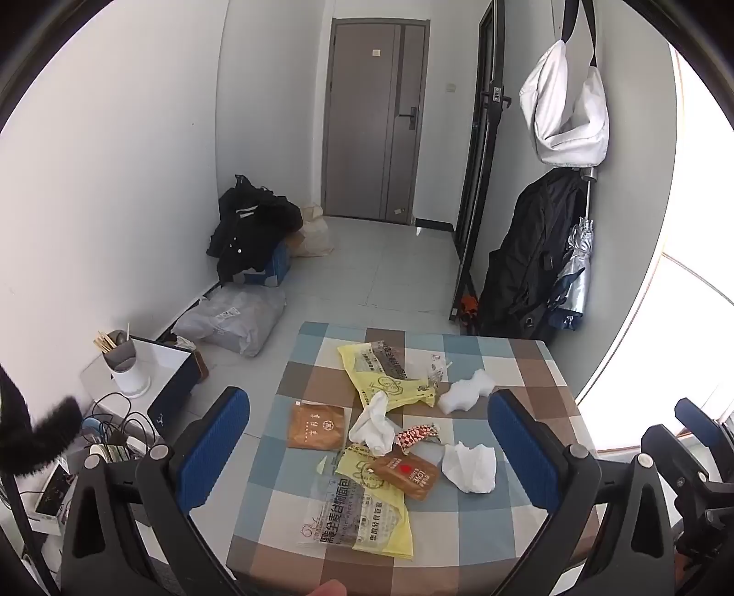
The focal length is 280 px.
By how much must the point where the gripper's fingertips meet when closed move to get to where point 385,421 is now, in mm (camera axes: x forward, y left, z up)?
(153, -21, -80)

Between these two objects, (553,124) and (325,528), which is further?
(553,124)

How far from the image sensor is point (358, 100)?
6.266ft

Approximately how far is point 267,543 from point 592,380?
0.566 metres

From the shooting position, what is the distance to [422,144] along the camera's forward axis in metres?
2.051

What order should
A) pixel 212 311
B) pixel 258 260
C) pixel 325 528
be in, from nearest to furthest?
pixel 325 528
pixel 212 311
pixel 258 260

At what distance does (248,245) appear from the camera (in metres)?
1.029

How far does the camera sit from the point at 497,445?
29.3 cm

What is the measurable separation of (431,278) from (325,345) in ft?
4.204

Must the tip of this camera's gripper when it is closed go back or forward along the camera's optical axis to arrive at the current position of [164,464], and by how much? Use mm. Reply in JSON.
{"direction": "back", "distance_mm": 75}

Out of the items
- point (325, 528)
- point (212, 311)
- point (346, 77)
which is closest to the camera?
point (325, 528)

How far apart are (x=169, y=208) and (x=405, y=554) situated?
3.888ft

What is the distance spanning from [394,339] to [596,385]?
42.2 cm

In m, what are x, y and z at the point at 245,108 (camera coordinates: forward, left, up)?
(1.091, 0.630, 1.070)

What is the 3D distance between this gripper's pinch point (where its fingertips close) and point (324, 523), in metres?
0.189

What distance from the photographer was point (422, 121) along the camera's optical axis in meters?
1.938

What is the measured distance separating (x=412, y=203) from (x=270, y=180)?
1.290 meters

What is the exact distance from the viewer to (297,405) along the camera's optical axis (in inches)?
12.77

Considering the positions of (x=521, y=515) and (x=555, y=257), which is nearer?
(x=521, y=515)

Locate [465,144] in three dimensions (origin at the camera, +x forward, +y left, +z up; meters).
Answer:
(1.966, -0.837, 1.416)

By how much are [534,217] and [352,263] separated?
1293 mm

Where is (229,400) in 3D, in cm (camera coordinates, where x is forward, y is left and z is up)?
(9.0, 4.9, -3.1)

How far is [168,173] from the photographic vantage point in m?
0.764

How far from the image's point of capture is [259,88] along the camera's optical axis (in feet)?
3.700

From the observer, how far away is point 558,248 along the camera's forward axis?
456 millimetres

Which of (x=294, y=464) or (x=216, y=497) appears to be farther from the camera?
(x=216, y=497)

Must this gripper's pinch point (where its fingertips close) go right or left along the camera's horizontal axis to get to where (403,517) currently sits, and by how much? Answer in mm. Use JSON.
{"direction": "right", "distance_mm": 35}
